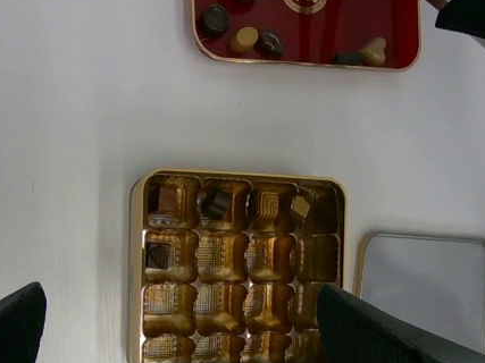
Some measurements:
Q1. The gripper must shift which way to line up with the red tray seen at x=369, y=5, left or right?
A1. From what I can see, right.

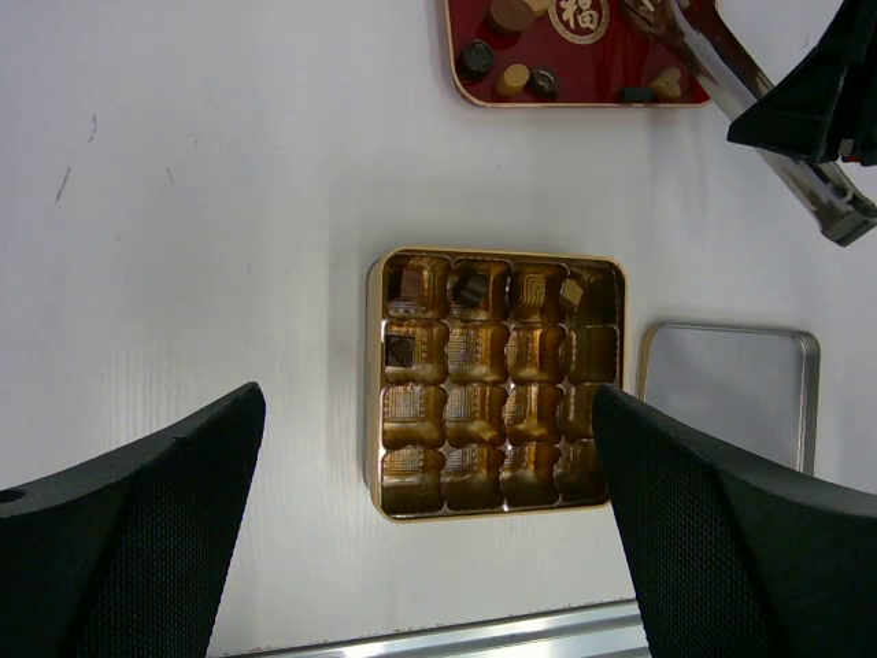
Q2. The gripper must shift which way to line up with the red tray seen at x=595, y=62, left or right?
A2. From what I can see, right.

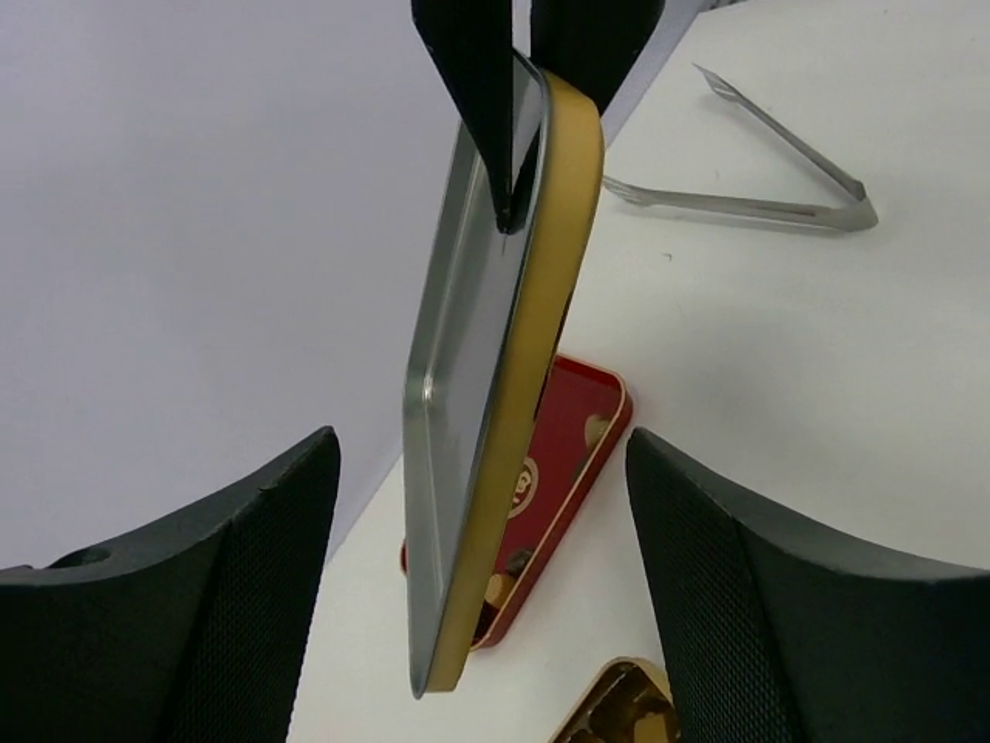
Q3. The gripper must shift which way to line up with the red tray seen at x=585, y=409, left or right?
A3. From what I can see, right.

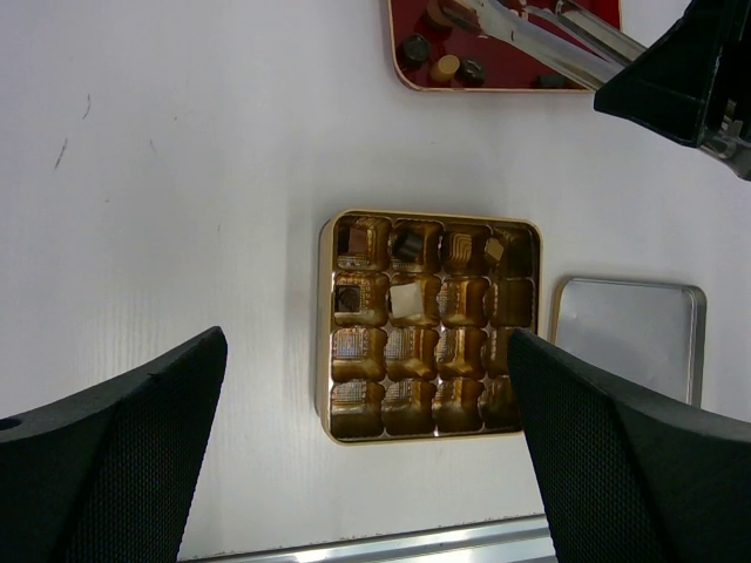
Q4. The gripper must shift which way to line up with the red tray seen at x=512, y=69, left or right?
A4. From what I can see, right.

